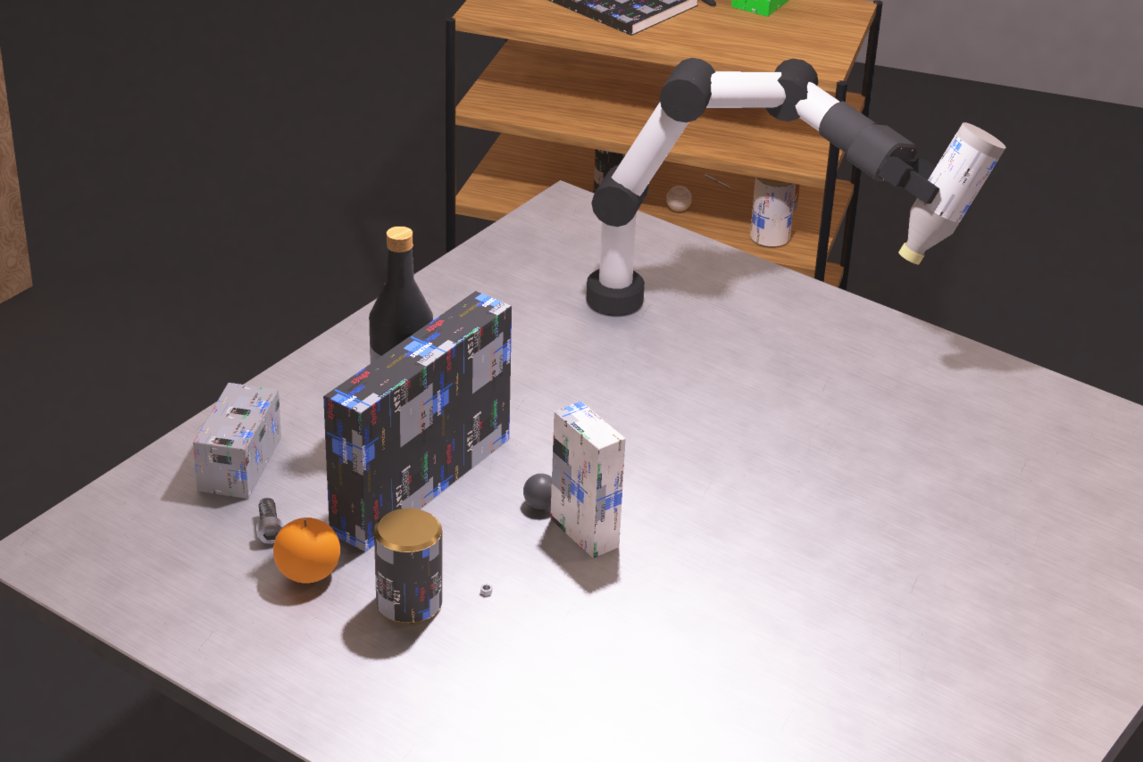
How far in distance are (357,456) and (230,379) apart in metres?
1.71

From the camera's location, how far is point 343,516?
2396mm

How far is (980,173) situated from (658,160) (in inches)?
16.25

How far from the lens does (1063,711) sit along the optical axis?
2.22m

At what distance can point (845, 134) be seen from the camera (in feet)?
8.73

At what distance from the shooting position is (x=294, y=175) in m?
4.64

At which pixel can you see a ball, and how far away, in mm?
(538, 491), 2452 mm

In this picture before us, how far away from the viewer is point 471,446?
251.9 cm

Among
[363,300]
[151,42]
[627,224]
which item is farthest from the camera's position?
[151,42]

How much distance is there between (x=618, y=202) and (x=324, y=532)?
2.175ft

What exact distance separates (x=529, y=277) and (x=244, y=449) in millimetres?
611

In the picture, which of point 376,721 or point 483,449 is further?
point 483,449

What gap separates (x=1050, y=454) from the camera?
2.60m

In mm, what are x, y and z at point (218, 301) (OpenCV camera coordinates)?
(-713, -161, 4211)

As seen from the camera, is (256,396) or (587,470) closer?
(587,470)

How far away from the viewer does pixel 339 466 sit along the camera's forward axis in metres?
2.36

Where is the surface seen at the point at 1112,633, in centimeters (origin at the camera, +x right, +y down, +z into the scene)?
(60.4, 28.3, 232.9)

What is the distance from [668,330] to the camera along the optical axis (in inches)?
110.46

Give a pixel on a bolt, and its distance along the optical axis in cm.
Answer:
[268,521], 239.5 cm
